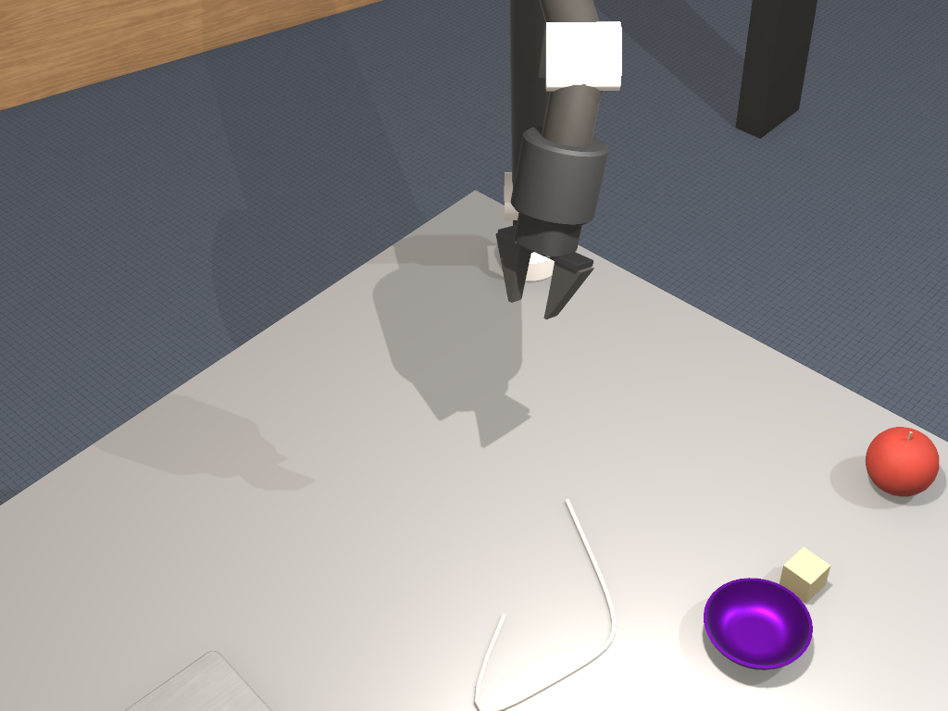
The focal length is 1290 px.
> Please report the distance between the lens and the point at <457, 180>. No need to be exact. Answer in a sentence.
The point at <457, 180> sits 293 centimetres from the camera.
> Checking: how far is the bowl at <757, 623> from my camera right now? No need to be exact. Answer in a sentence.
From where the picture was taken, the bowl at <757, 623> is about 118 centimetres away.
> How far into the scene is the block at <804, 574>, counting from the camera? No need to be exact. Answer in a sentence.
The camera's distance to the block at <804, 574> comes out to 119 centimetres.
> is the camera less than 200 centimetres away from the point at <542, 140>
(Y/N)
Y
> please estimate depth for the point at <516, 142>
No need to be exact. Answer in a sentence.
Along the camera's viewing axis, the point at <516, 142> is 140 centimetres out.
